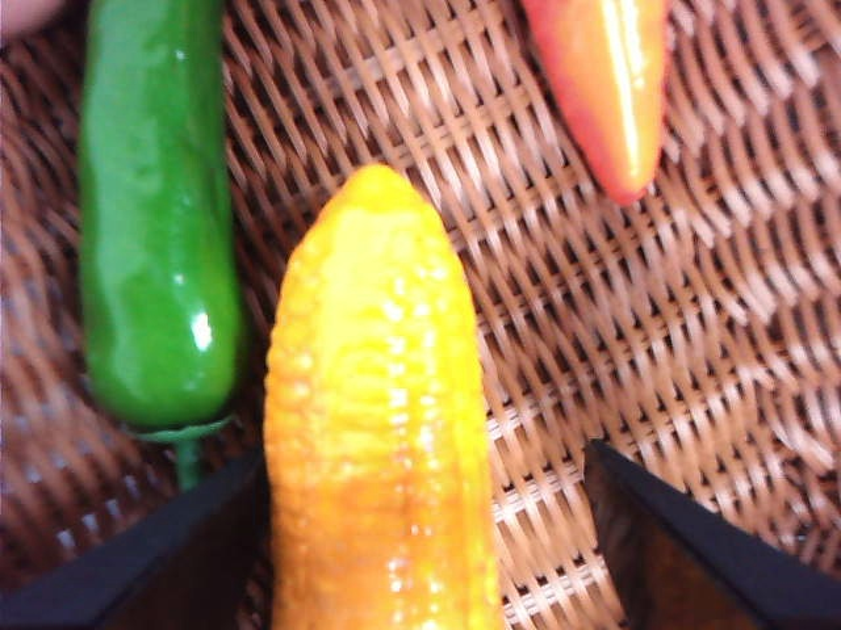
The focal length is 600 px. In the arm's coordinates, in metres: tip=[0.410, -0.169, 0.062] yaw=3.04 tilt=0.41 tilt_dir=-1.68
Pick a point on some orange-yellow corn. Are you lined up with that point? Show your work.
Orange-yellow corn: at (381, 433)
Where the gripper would land: (435, 458)
Offset right in the image ~ -0.009 m
Offset up in the image ~ 0.009 m
Image right, in the arm's axes = (cos(yaw), sin(yaw)) = (cos(3.04), sin(3.04)) = (-0.995, 0.101)
Image up, in the arm's axes = (-sin(yaw), cos(yaw)) = (-0.101, -0.995)
Move = offset right * image right + offset up * image up = -0.009 * (-0.995, 0.101) + 0.009 * (-0.101, -0.995) = (0.008, -0.010) m
Goal = tip + move = (0.410, -0.169) + (0.008, -0.010) = (0.418, -0.179) m
Length of the move = sqrt(0.008**2 + (-0.010)**2) = 0.013 m
Lined up (within 0.02 m)? 0.013 < 0.02, so yes
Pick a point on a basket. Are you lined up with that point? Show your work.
Basket: at (591, 328)
Where the gripper would land: (435, 458)
Offset right in the image ~ 0.038 m
Offset up in the image ~ 0.027 m
Image right, in the arm's axes = (cos(yaw), sin(yaw)) = (cos(3.04), sin(3.04)) = (-0.995, 0.101)
Image up, in the arm's axes = (-sin(yaw), cos(yaw)) = (-0.101, -0.995)
Move = offset right * image right + offset up * image up = 0.038 * (-0.995, 0.101) + 0.027 * (-0.101, -0.995) = (-0.041, -0.023) m
Goal = tip + move = (0.410, -0.169) + (-0.041, -0.023) = (0.369, -0.192) m
Length of the move = sqrt((-0.041)**2 + (-0.023)**2) = 0.047 m
Lined up (within 0.02 m)? 0.047 >= 0.02, so no
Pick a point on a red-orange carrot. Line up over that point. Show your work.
Red-orange carrot: at (607, 79)
Where the gripper would land: (435, 458)
Offset right in the image ~ 0.036 m
Offset up in the image ~ 0.078 m
Image right, in the arm's axes = (cos(yaw), sin(yaw)) = (cos(3.04), sin(3.04)) = (-0.995, 0.101)
Image up, in the arm's axes = (-sin(yaw), cos(yaw)) = (-0.101, -0.995)
Move = offset right * image right + offset up * image up = 0.036 * (-0.995, 0.101) + 0.078 * (-0.101, -0.995) = (-0.044, -0.074) m
Goal = tip + move = (0.410, -0.169) + (-0.044, -0.074) = (0.366, -0.243) m
Length of the move = sqrt((-0.044)**2 + (-0.074)**2) = 0.086 m
Lined up before the move (within 0.02 m)? 0.086 >= 0.02, so no
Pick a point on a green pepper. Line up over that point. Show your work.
Green pepper: at (151, 223)
Where the gripper would land: (435, 458)
Offset right in the image ~ -0.053 m
Offset up in the image ~ 0.047 m
Image right, in the arm's axes = (cos(yaw), sin(yaw)) = (cos(3.04), sin(3.04)) = (-0.995, 0.101)
Image up, in the arm's axes = (-sin(yaw), cos(yaw)) = (-0.101, -0.995)
Move = offset right * image right + offset up * image up = -0.053 * (-0.995, 0.101) + 0.047 * (-0.101, -0.995) = (0.048, -0.052) m
Goal = tip + move = (0.410, -0.169) + (0.048, -0.052) = (0.458, -0.221) m
Length of the move = sqrt(0.048**2 + (-0.052)**2) = 0.071 m
Lined up before the move (within 0.02 m)? 0.071 >= 0.02, so no
